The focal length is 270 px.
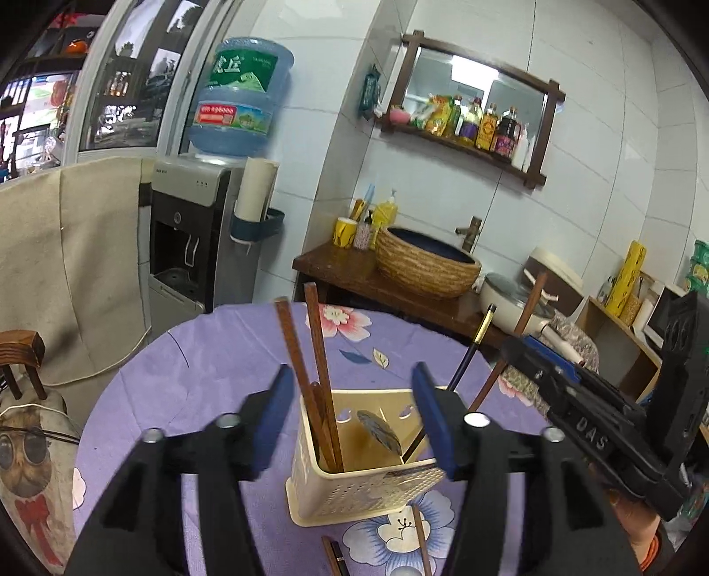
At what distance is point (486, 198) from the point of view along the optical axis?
101.8cm

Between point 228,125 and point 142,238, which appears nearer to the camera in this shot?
point 228,125

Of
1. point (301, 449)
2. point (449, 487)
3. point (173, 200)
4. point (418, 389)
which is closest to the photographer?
point (418, 389)

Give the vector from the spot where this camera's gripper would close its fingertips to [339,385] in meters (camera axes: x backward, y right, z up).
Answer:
(-0.281, -0.023, -0.101)

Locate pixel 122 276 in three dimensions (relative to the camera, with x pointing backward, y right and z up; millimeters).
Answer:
(-668, -780, 73)

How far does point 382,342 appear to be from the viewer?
550 mm

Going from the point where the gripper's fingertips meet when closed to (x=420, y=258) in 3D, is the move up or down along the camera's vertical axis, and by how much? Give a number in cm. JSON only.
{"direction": "up", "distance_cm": 15.1}

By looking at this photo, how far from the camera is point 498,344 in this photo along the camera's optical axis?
29.75 inches

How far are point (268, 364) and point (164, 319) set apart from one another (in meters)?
0.702

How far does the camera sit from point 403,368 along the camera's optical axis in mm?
492

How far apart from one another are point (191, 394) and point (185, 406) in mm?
22

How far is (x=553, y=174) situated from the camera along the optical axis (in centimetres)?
87.8

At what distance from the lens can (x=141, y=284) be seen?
76.6 centimetres

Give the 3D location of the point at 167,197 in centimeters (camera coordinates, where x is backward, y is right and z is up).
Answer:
(-63.3, -55.9, 30.1)

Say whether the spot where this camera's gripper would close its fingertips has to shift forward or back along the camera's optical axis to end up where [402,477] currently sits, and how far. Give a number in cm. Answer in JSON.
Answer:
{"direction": "forward", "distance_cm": 3.1}

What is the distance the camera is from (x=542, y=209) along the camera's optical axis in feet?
3.132

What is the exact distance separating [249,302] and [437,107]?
110.1cm

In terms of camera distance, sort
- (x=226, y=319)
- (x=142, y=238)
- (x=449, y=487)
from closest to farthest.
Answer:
(x=449, y=487) < (x=226, y=319) < (x=142, y=238)

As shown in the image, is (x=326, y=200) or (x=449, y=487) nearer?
(x=449, y=487)

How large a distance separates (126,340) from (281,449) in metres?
0.902

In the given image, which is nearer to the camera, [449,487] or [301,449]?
[301,449]

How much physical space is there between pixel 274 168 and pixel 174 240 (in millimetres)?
428

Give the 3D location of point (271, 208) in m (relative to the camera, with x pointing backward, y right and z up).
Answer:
(-0.833, -0.271, 0.295)

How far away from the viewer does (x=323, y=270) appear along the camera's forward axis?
0.834m

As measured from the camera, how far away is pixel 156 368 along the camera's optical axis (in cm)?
30.4

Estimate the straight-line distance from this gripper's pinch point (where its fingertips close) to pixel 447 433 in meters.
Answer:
0.065

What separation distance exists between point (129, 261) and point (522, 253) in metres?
1.564
